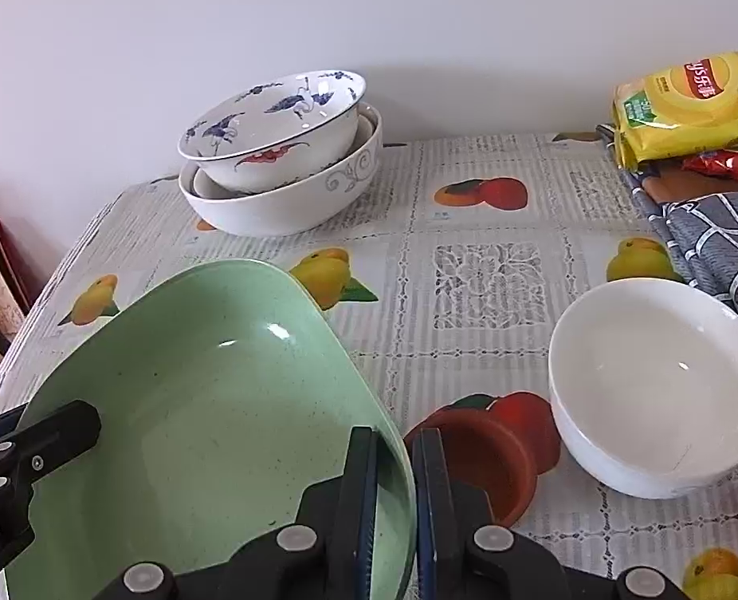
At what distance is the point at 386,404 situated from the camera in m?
0.29

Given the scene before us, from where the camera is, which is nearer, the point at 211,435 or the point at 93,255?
the point at 211,435

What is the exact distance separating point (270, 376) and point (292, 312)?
0.02 meters

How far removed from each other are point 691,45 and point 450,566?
58.0 centimetres

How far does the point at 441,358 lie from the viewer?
0.31 m

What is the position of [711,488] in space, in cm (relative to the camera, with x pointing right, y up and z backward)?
(18.6, -10.2, -20.6)

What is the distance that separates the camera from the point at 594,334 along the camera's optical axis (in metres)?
0.25

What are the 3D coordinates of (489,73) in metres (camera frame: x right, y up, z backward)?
(0.126, 0.244, -0.475)

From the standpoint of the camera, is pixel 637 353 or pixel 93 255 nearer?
pixel 637 353

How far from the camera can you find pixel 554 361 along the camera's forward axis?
0.724 ft

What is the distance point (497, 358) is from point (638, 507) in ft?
0.42

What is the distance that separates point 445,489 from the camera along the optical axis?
0.290 ft

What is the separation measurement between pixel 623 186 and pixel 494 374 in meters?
0.24

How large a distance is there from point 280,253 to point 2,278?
2.052ft

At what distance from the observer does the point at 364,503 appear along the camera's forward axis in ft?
0.29

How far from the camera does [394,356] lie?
32.1cm

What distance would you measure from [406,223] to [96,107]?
0.46m

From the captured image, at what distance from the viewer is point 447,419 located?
0.25 metres

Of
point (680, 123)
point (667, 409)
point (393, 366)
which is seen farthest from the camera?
point (680, 123)

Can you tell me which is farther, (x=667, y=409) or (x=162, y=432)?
(x=667, y=409)

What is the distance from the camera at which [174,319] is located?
16.8 centimetres

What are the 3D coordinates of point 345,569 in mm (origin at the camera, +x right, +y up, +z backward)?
(-4, -43, -71)

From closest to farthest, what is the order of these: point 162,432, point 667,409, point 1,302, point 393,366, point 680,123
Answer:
1. point 162,432
2. point 667,409
3. point 393,366
4. point 680,123
5. point 1,302
